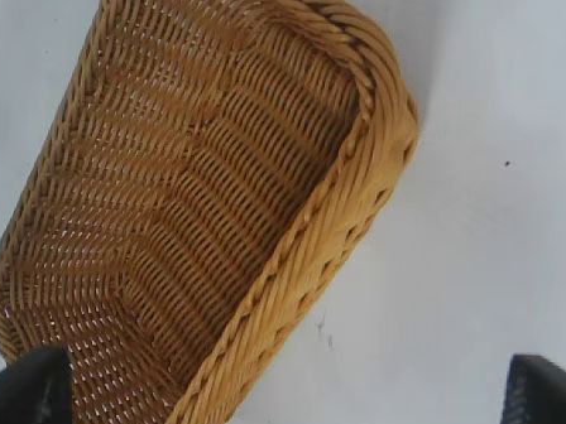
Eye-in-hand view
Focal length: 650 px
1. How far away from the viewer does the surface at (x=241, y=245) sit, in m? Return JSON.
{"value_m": 0.374}
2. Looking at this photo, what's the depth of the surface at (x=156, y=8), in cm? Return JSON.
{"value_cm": 36.7}
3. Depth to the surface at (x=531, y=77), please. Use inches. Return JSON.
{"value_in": 11.2}
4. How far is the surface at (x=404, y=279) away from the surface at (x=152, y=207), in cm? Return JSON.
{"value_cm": 18.4}
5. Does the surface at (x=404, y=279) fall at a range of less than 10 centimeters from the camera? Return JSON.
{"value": false}
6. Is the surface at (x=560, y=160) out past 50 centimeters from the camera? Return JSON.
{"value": false}
